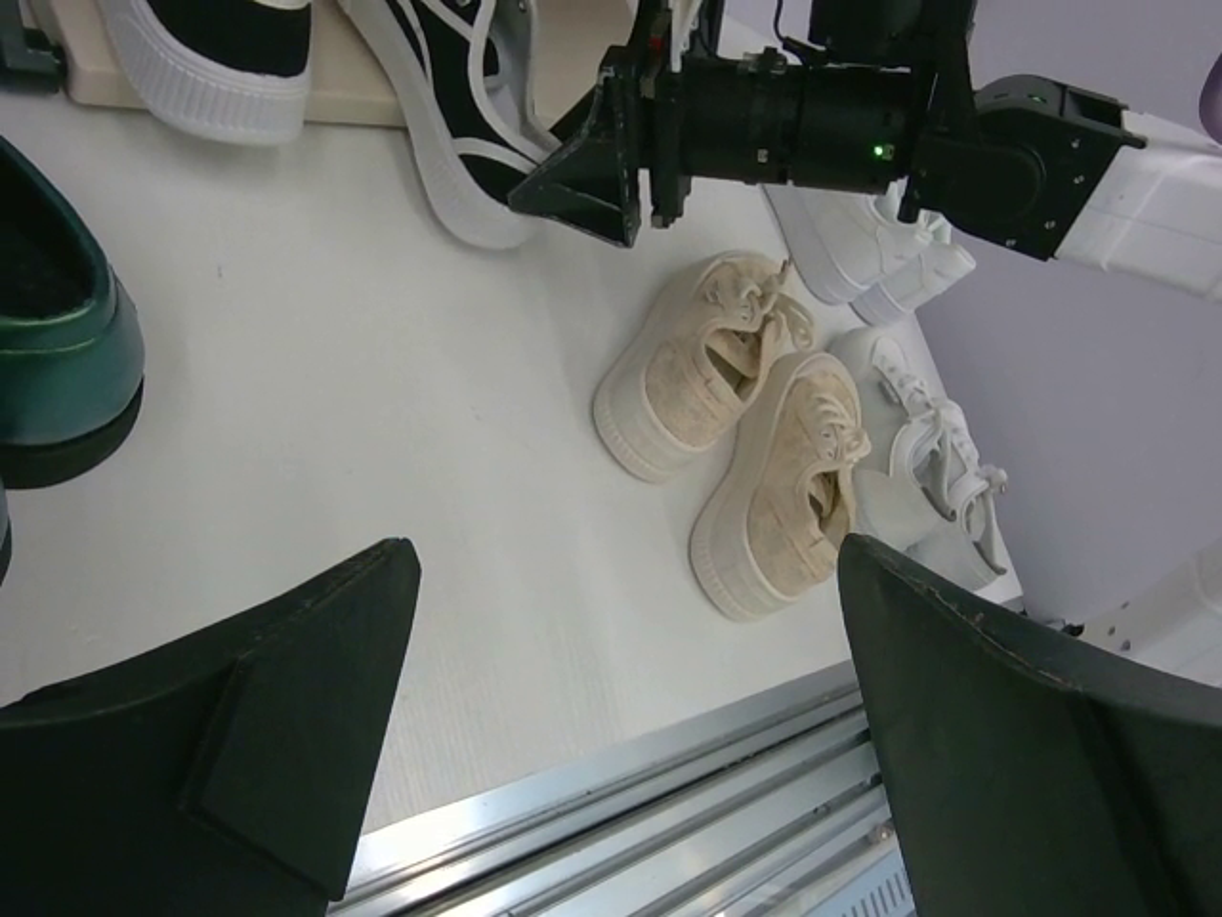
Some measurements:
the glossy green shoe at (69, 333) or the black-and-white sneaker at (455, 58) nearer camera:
the glossy green shoe
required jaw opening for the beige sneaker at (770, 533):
90 mm
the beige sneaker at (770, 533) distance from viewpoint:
465 mm
